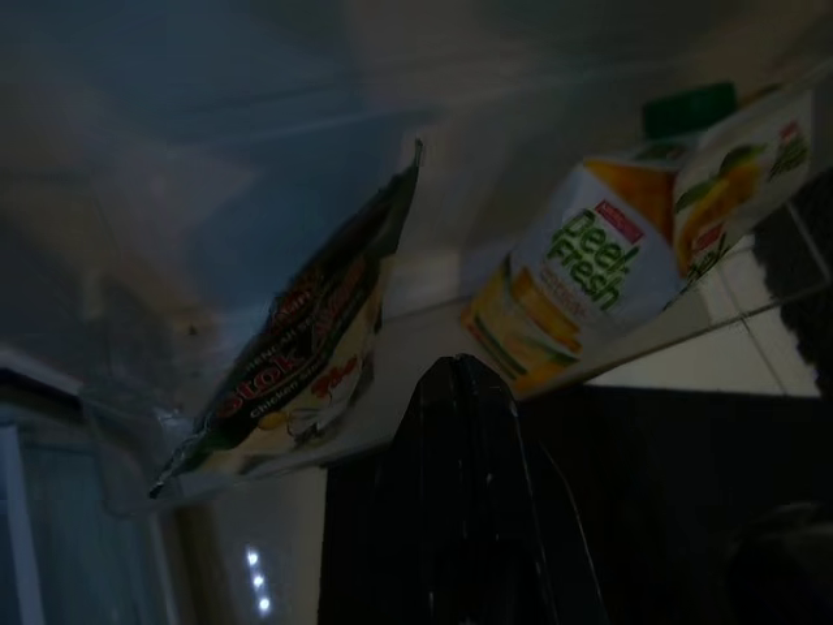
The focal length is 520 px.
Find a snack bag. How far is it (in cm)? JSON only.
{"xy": [641, 220], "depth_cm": 18.2}
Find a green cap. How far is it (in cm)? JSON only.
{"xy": [690, 111], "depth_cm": 17.6}
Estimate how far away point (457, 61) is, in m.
0.188
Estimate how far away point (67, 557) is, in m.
0.369
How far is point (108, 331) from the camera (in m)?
0.248
